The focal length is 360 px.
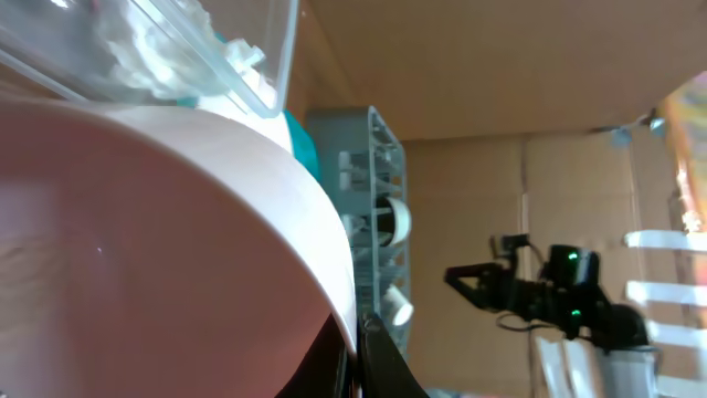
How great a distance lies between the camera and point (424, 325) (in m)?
1.119

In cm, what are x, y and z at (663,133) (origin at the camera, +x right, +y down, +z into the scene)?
(94.4, -20.4, 108.5)

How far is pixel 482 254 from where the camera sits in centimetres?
113.9

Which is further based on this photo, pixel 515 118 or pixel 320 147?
pixel 515 118

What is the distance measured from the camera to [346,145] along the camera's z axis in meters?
0.545

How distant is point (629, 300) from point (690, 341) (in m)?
0.167

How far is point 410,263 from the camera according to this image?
3.864ft

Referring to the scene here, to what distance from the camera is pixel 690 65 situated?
78.2 cm

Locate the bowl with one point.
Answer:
(145,243)

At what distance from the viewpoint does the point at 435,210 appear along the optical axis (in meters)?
1.194

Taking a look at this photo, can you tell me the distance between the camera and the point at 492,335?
3.497ft

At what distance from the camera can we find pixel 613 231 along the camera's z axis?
1.069 m

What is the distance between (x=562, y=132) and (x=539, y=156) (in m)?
0.108

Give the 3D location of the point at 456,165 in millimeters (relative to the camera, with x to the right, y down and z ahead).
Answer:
(344, -117, 1210)

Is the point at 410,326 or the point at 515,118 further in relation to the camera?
the point at 410,326

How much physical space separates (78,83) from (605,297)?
0.654 metres

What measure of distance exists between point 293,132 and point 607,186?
106.2cm

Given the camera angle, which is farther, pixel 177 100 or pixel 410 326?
pixel 410 326
